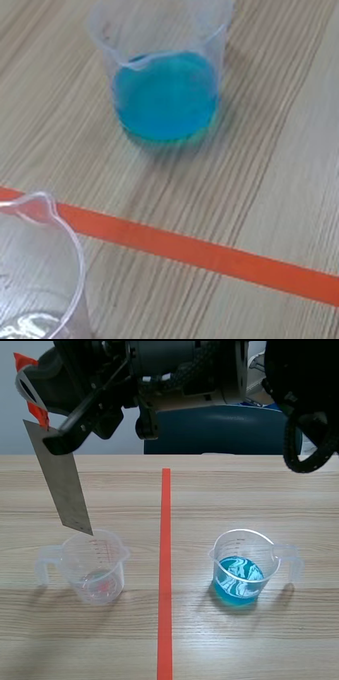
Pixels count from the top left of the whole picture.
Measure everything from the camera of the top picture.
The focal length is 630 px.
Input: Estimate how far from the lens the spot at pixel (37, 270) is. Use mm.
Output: 356
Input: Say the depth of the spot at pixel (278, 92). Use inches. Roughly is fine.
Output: 19
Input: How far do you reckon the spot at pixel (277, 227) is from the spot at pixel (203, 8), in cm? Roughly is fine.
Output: 16
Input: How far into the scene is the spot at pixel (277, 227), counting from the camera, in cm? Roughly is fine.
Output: 41
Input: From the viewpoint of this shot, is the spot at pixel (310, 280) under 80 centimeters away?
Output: yes
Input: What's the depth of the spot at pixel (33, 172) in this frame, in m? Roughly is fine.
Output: 0.46
